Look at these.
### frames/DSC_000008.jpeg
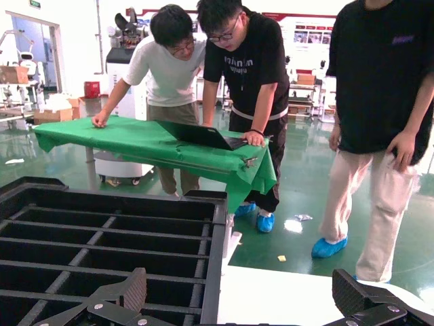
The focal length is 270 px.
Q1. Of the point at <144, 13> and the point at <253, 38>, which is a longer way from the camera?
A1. point at <144, 13>

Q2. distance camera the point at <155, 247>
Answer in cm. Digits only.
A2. 44

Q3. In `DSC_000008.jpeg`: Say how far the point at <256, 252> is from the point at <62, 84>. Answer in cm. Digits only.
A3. 669

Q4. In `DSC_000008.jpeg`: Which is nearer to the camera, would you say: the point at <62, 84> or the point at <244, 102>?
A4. point at <244, 102>

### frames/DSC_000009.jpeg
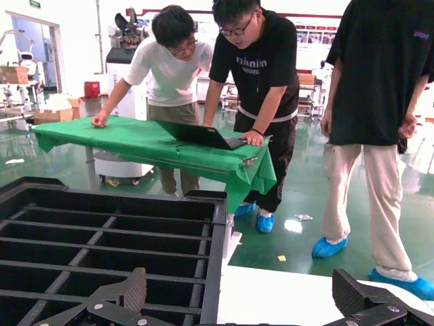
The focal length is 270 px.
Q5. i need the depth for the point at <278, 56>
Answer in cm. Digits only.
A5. 121

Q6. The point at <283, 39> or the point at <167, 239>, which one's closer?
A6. point at <167, 239>

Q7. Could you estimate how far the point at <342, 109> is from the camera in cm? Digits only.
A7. 127

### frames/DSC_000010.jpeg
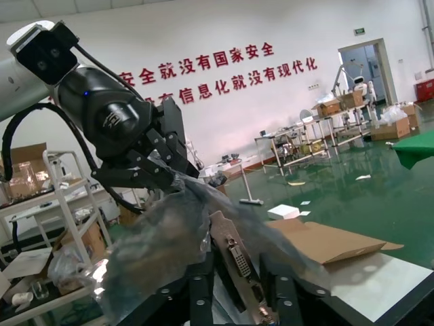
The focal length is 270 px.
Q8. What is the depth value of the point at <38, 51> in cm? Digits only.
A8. 28

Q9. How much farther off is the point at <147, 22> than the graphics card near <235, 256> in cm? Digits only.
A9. 425

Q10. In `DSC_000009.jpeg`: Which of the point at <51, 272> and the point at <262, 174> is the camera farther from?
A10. point at <262, 174>

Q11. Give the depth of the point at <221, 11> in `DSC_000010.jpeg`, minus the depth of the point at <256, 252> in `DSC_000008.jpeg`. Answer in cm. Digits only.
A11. 315

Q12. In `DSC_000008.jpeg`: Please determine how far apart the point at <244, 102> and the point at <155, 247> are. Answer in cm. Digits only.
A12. 116

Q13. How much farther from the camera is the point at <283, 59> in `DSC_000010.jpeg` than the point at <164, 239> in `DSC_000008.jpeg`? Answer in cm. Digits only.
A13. 486

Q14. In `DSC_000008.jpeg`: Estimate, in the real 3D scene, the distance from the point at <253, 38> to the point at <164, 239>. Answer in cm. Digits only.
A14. 109

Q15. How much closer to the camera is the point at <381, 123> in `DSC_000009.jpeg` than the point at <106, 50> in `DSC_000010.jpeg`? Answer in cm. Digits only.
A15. 305

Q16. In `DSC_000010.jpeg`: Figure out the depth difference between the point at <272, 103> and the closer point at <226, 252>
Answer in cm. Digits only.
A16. 510

